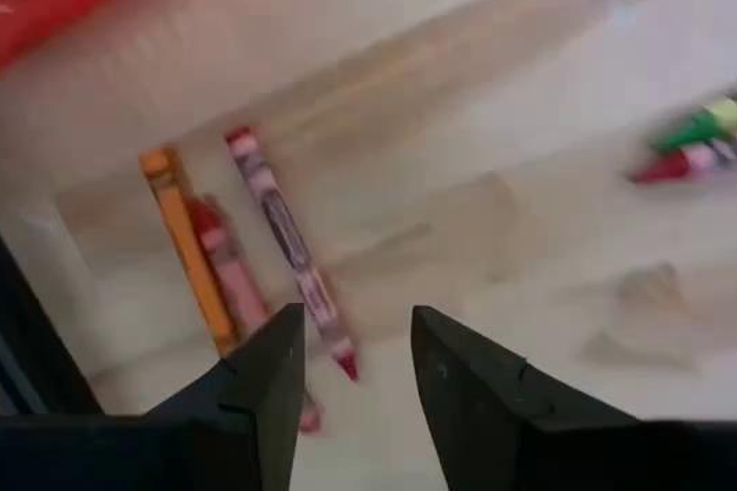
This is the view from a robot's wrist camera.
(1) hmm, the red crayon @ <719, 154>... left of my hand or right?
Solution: right
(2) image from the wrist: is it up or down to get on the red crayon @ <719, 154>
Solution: up
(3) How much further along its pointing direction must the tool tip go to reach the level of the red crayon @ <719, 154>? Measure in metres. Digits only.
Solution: 0.020
